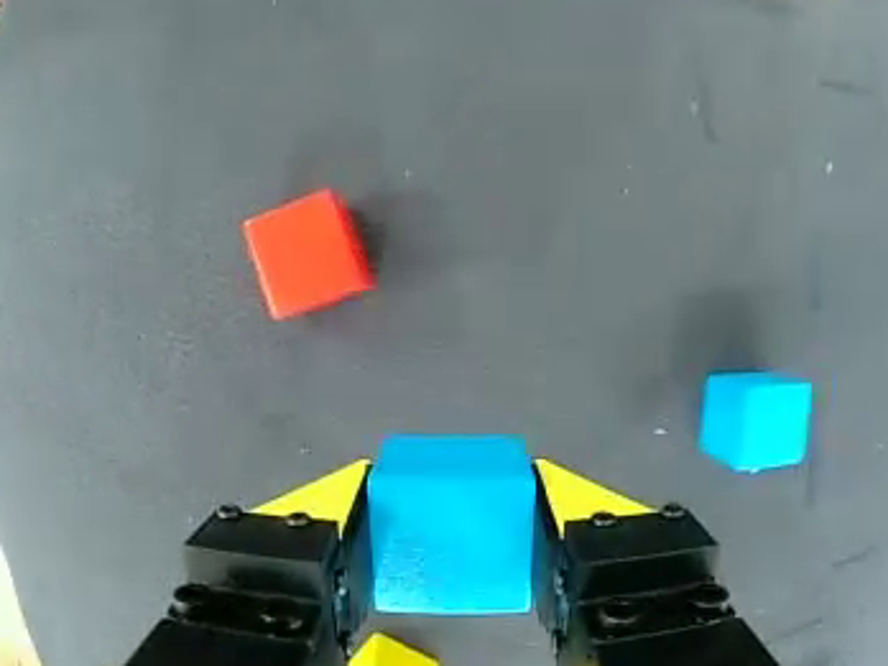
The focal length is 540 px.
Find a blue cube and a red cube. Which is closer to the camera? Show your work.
Blue cube: at (450, 496), depth ≈ 8.7 cm
Red cube: at (304, 246), depth ≈ 14.8 cm
Depths: 8.7 < 14.8
Closer to the camera: blue cube
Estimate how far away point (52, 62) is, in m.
0.175
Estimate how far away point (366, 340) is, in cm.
17.8
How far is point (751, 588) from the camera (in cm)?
18.2
